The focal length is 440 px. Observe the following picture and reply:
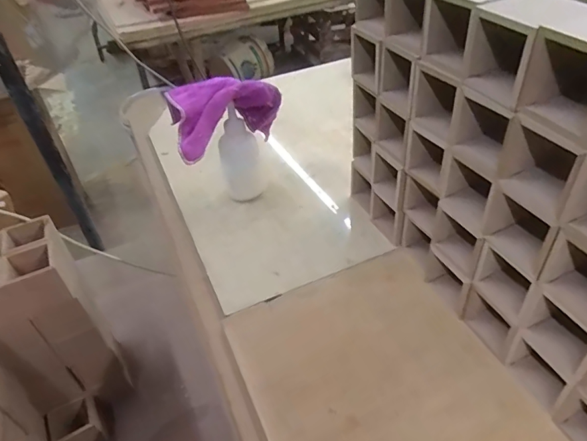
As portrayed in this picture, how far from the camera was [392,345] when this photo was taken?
455mm

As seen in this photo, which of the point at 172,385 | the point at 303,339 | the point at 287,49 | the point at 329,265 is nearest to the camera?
the point at 303,339

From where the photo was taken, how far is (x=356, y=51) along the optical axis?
0.506 metres

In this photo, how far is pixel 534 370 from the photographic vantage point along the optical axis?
418 mm

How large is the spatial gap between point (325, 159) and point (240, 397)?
1.435 ft

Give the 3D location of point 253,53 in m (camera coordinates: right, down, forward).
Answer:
(-0.221, -0.932, 2.433)

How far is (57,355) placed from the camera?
2.022 feet

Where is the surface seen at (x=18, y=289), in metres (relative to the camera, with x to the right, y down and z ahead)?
(-0.338, 0.085, 0.536)

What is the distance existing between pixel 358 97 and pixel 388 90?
0.241ft

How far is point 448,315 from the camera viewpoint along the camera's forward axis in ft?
1.563

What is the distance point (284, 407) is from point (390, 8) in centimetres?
40.2

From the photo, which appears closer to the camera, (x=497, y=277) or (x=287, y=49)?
(x=497, y=277)

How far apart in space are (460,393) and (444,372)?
0.075 feet

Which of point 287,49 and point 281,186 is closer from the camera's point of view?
point 281,186

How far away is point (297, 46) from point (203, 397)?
2.504 metres

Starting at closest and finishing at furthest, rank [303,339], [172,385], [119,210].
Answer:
1. [303,339]
2. [172,385]
3. [119,210]

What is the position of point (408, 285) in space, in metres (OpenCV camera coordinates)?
(0.136, 0.076, 0.514)

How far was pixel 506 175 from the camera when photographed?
1.143ft

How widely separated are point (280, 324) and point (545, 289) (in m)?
0.264

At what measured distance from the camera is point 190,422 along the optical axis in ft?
2.274

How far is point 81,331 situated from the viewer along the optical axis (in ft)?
2.001

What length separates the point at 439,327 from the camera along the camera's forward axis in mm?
469

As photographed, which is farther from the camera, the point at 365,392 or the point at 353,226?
the point at 353,226
